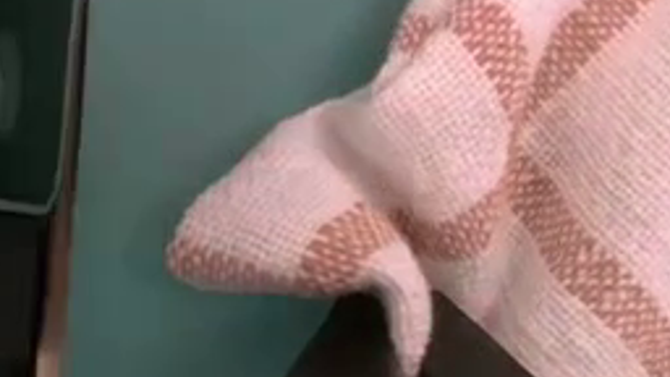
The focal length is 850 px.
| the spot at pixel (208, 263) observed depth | 11.0 centimeters |
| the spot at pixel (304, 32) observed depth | 12.8 centimeters |
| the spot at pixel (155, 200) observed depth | 12.4 centimeters |
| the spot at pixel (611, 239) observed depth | 12.5 centimeters |
